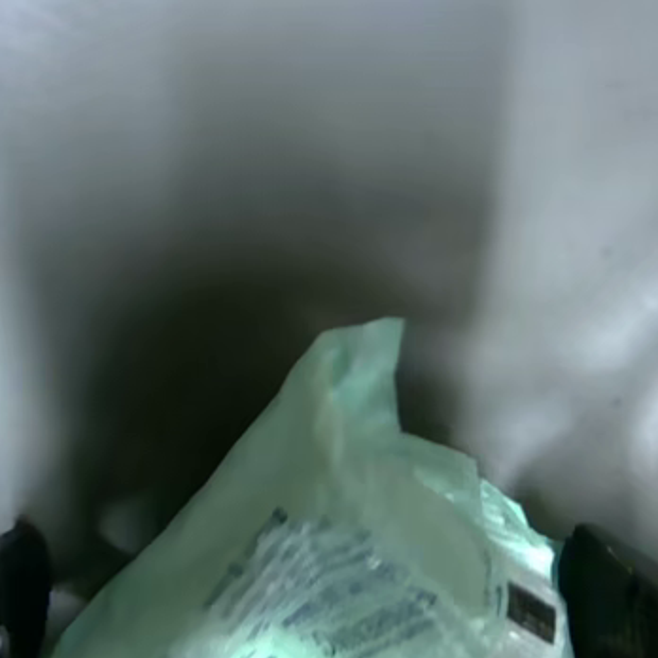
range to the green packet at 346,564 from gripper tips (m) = 0.020
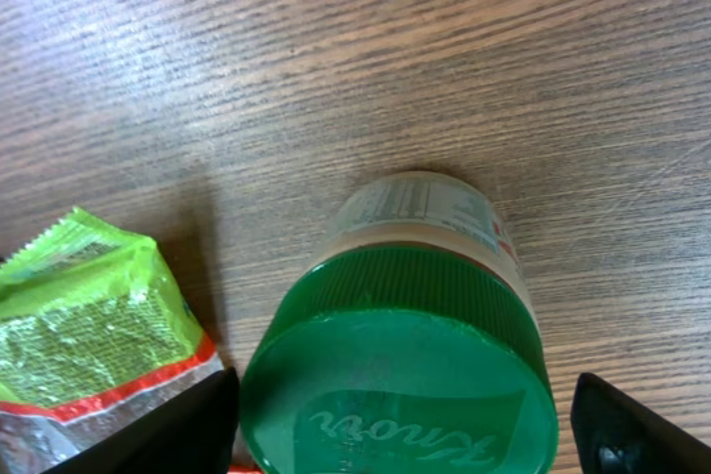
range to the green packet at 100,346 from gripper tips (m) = 0.129
